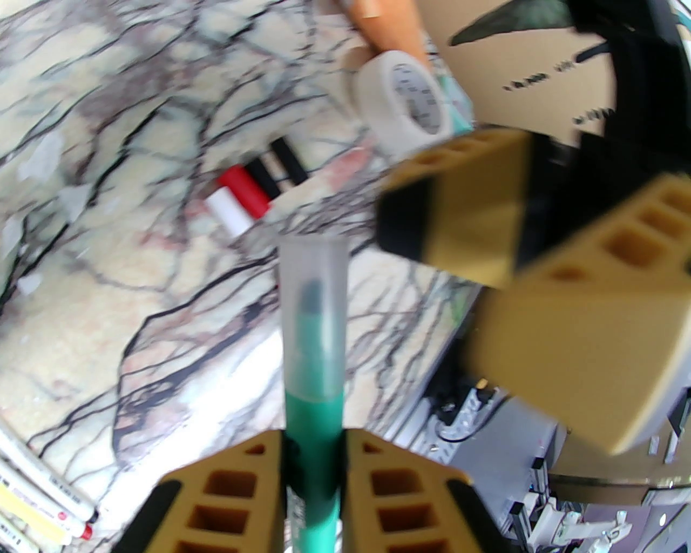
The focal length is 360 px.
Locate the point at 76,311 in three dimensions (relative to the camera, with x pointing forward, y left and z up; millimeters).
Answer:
(168, 134, -26)

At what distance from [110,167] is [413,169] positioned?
179mm

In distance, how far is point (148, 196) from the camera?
7.89 inches

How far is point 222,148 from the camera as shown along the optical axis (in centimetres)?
23.3

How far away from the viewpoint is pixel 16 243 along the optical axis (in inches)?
5.80

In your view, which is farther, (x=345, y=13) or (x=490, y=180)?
(x=345, y=13)

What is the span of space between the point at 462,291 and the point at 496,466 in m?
0.318

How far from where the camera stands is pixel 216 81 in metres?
0.232

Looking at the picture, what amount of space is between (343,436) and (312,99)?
274mm

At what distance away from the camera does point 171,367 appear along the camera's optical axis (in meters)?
0.199

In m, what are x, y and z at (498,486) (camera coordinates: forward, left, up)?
(0.454, -0.310, -0.372)

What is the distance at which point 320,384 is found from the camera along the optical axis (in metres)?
0.074

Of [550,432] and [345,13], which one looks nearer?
[345,13]

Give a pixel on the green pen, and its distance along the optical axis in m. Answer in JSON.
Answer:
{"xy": [313, 427], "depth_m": 0.075}

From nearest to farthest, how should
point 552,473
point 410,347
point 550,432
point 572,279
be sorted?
point 572,279 < point 410,347 < point 550,432 < point 552,473

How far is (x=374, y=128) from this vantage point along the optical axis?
320mm

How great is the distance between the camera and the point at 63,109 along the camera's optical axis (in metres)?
0.165

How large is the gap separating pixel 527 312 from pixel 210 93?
0.249 metres
